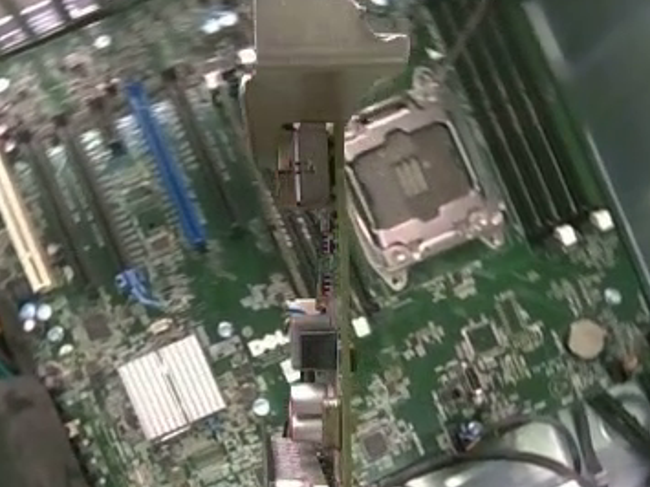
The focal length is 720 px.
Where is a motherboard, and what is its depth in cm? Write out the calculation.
Pixel: (114, 207)
Edges: (16, 302), (555, 89)
Apparent size = √((555 - 16)² + (302 - 89)²) = 580 px
Real size ≈ 30.5 cm
Distance = focal length × real size / apparent size = 720 × 30.5 / 580 = 37.9 cm
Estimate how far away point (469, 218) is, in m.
0.374
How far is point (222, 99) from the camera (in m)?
0.375
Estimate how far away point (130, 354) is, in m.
0.377
